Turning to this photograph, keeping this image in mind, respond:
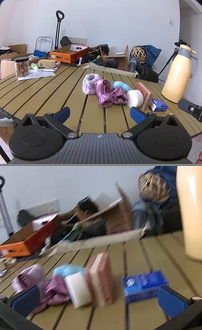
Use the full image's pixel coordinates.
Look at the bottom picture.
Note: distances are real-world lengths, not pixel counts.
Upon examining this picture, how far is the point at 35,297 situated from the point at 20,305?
0.062 feet

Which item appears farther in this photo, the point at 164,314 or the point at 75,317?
the point at 75,317

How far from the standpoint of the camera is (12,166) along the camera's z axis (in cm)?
119.4

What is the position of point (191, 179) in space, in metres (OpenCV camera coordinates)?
(0.193, -0.146, 0.331)

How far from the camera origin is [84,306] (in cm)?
31.9

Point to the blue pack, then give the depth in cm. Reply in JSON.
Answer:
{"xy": [144, 285], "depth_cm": 29.3}

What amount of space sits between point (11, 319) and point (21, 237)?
1.05 meters

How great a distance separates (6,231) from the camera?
52.35 inches

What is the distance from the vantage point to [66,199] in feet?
4.04

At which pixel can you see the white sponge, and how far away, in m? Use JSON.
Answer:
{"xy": [79, 291], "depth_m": 0.301}

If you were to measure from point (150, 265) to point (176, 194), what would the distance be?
0.70m

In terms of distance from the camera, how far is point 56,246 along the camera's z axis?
2.564 ft

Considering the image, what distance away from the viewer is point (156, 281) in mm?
295

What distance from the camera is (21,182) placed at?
48.27 inches

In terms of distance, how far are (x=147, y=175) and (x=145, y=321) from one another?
97.7cm

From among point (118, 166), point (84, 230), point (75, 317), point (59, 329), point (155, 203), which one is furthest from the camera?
point (118, 166)

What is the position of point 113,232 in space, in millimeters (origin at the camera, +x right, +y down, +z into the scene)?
(56, -70, 825)

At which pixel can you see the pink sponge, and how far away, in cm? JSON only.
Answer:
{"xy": [101, 280], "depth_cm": 29.9}

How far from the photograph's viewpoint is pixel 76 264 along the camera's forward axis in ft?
1.84

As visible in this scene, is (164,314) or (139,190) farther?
(139,190)
